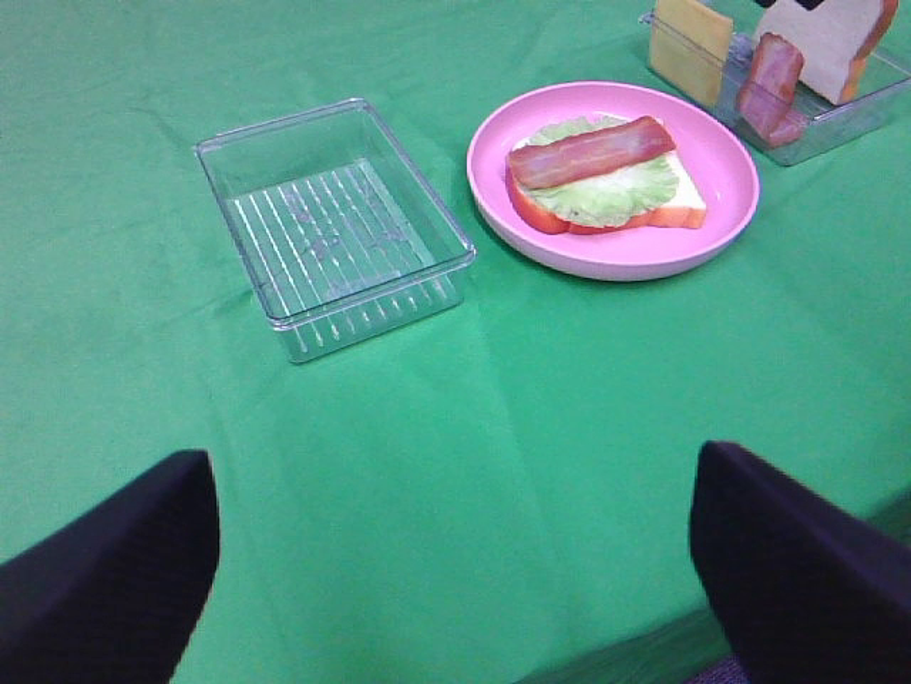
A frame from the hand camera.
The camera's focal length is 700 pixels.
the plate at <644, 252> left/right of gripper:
Right
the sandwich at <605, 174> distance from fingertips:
43.4 centimetres
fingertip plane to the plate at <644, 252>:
37.5 centimetres
